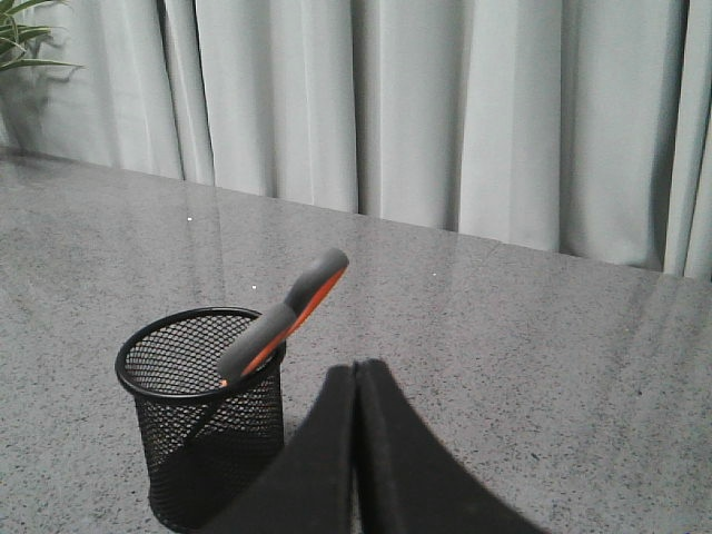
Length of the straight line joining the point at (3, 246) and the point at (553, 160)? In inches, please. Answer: I'd say 26.6 inches.
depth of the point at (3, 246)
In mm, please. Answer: About 667 millimeters.
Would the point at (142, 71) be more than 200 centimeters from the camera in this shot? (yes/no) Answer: no
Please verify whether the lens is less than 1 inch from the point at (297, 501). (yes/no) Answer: no
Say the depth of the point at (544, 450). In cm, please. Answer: Approximately 36.4 centimeters.
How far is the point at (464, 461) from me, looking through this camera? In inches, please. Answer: It's about 13.9 inches away.
